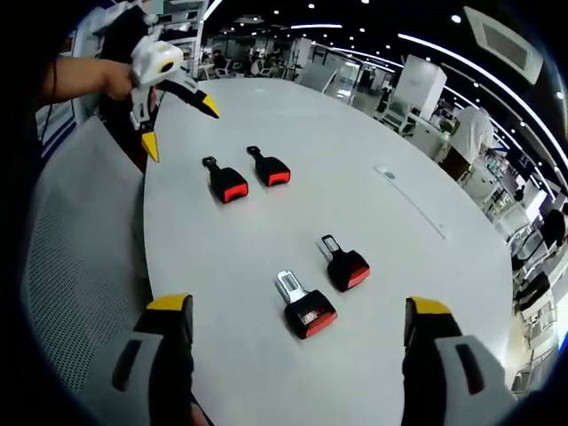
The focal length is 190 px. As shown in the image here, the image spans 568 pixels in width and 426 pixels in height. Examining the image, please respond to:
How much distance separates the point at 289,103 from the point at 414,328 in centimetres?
99.6

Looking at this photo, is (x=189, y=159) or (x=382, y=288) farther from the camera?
(x=189, y=159)

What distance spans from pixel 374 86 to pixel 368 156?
5797 millimetres

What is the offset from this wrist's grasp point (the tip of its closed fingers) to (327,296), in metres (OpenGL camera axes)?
(0.047, -0.046, -0.108)

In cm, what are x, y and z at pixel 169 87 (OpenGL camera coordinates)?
(-19.6, 21.1, -20.3)

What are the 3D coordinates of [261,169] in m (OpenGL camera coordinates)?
(-0.057, 0.092, -0.357)

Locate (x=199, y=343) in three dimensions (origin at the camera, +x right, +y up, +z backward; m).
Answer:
(-0.105, -0.145, -0.161)

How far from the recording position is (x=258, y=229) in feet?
0.944

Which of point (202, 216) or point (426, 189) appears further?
point (426, 189)

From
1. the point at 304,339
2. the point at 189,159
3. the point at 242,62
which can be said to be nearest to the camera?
the point at 304,339

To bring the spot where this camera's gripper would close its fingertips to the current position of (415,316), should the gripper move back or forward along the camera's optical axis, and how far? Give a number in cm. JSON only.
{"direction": "back", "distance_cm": 5.5}

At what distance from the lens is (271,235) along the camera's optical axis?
0.284 meters

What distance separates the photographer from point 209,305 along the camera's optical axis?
195 millimetres

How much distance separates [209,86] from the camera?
98.8cm

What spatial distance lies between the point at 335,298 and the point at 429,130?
3415mm

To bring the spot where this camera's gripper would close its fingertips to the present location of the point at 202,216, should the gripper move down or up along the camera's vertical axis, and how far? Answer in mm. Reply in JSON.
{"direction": "up", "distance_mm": 63}

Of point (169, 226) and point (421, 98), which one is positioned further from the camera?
point (421, 98)

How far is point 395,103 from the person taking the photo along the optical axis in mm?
2451

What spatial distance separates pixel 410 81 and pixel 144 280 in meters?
5.869

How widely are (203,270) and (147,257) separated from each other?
94 millimetres

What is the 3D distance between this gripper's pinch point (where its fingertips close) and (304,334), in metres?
0.088

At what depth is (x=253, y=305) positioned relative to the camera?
0.209 metres

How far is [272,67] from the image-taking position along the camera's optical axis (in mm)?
4430

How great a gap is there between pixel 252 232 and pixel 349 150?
435mm

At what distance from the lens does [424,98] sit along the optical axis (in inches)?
123.47

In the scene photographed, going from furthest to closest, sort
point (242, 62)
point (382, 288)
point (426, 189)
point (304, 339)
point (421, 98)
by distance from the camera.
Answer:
point (242, 62) > point (421, 98) > point (426, 189) > point (382, 288) > point (304, 339)

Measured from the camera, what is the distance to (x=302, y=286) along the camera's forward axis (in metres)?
0.238
